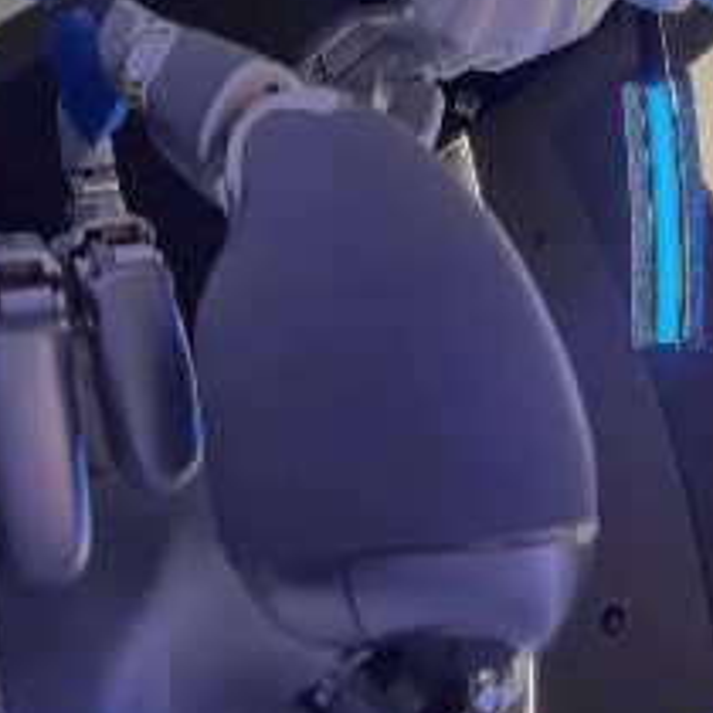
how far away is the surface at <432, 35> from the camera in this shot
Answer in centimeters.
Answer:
About 26.6 cm
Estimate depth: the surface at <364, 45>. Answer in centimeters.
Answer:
About 30.3 cm
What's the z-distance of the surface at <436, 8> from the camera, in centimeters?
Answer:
About 25.7 cm
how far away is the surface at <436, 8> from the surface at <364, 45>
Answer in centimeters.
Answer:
About 6.5 cm
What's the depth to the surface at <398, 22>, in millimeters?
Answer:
About 277 mm
